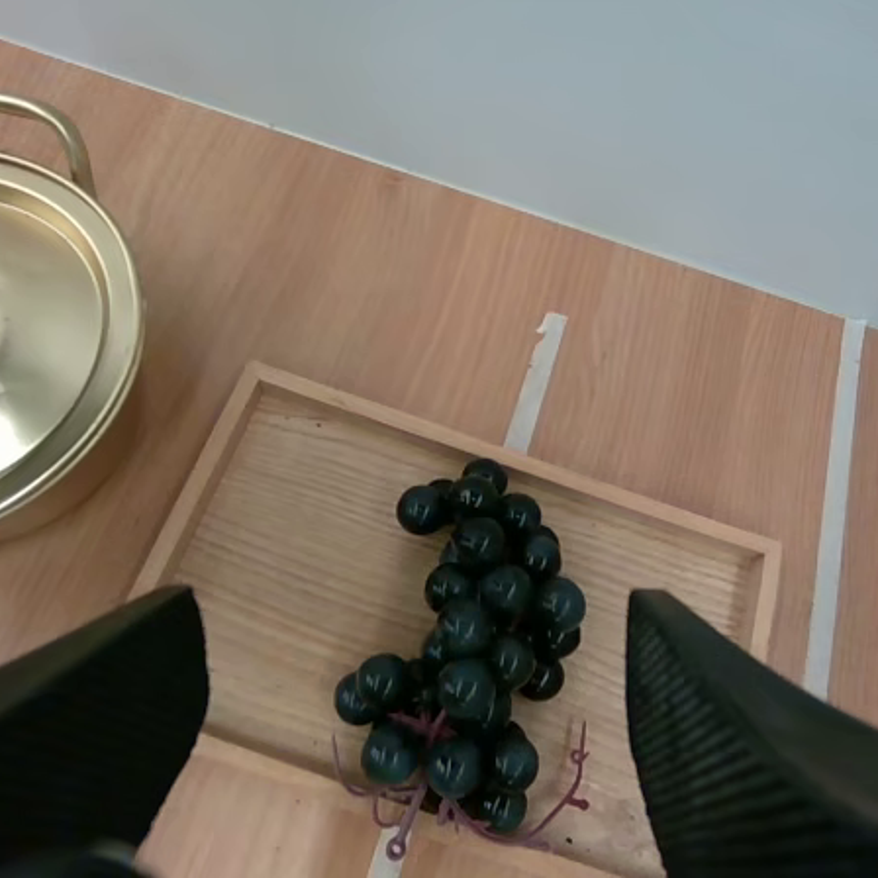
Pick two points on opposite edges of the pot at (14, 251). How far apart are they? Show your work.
True size: about 18.0 cm
Edges: (5, 97), (5, 537)
Size in the image = 537 - 97 = 440 px
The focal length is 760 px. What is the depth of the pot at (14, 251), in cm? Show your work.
Distance from the camera = focal length * true size / size in the image = 760 * 18.0 / 440 = 31.1 cm
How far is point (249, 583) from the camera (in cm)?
32.6
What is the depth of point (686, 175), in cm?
37.5
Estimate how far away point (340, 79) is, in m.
0.384
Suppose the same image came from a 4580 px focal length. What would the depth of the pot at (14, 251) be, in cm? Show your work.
Distance from the camera = focal length * true size / size in the image = 4580 * 18.0 / 440 = 187.4 cm
